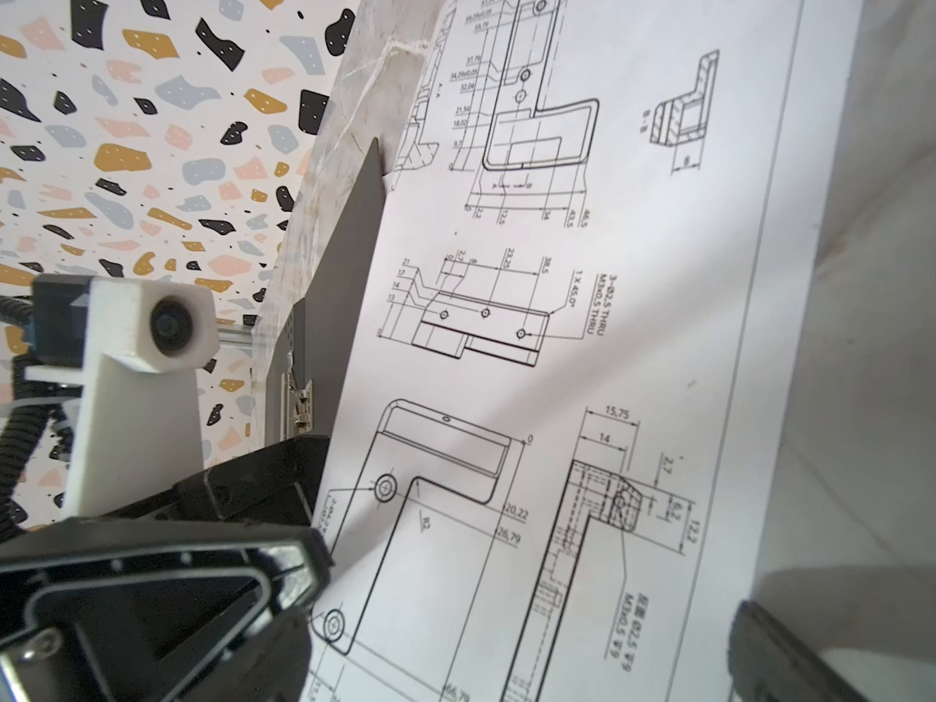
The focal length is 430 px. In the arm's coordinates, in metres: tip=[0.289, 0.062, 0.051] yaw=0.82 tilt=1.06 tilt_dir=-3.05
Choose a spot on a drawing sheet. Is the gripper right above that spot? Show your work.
Drawing sheet: pixel (546, 487)
Where the gripper would land: (619, 595)
Error right in the picture ≈ -0.023 m
Error up in the picture ≈ 0.025 m
Picture right, in the arm's axes = (cos(yaw), sin(yaw)) = (cos(0.82), sin(0.82)) = (0.682, 0.731)
Picture up, in the arm's axes = (-sin(yaw), cos(yaw)) = (-0.731, 0.682)
Move = error right * picture right + error up * picture up = -0.023 * (0.682, 0.731) + 0.025 * (-0.731, 0.682) = (-0.034, 0.000) m
Goal = tip + move = (0.289, 0.062) + (-0.034, 0.000) = (0.255, 0.062) m
Distance to move = sqrt((-0.034)^2 + 0.000^2) = 0.034 m
Lined up (within 0.02 m)? 0.034 >= 0.02, so no
